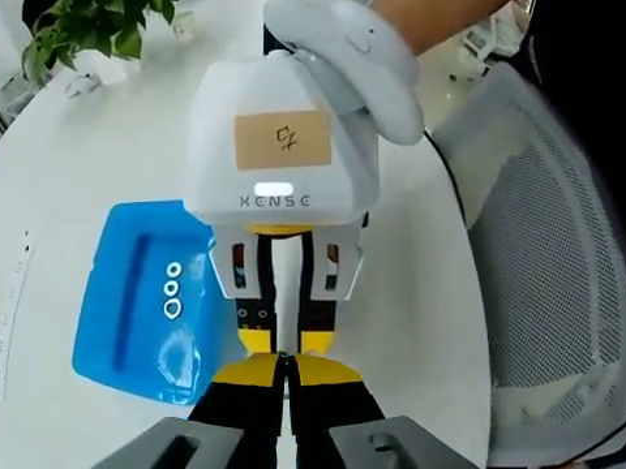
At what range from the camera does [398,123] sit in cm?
7.3

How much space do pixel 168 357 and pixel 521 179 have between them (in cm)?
42.8

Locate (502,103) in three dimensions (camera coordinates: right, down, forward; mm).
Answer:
(250, -165, 264)

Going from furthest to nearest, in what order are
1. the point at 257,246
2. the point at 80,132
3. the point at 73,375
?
the point at 80,132
the point at 73,375
the point at 257,246

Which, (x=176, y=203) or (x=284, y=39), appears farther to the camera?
(x=176, y=203)

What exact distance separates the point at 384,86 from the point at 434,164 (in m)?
0.308

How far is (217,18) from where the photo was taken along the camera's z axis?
0.663 metres

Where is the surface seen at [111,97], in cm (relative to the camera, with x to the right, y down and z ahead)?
(-42.6, -29.9, 42.1)

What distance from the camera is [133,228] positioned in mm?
243

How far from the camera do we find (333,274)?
0.154 m

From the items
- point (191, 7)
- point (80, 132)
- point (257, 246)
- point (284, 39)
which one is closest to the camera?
point (284, 39)

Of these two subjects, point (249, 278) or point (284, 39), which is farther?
point (249, 278)

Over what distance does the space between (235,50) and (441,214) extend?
54.0 centimetres

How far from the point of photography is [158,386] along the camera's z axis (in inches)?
6.60

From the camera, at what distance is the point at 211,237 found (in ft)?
0.857

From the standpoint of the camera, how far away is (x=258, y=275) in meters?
0.154

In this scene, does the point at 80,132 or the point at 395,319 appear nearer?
the point at 395,319

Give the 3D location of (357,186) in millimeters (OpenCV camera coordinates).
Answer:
(13, -13, 77)

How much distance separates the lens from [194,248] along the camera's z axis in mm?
258

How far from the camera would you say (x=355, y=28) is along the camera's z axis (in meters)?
0.059

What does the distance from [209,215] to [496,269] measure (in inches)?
12.80

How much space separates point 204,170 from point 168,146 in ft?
1.080

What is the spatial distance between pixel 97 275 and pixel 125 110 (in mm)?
372
